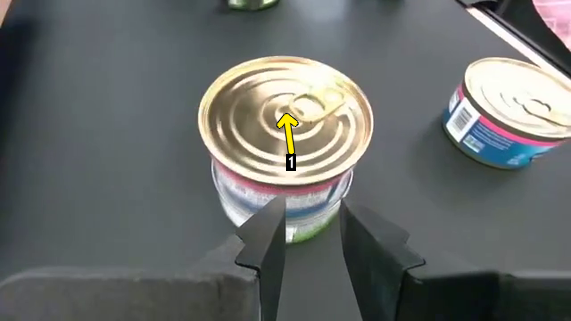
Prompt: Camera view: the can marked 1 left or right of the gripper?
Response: left

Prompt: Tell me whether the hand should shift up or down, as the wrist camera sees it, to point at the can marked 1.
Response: up

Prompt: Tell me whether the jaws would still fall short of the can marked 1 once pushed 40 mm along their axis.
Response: Yes

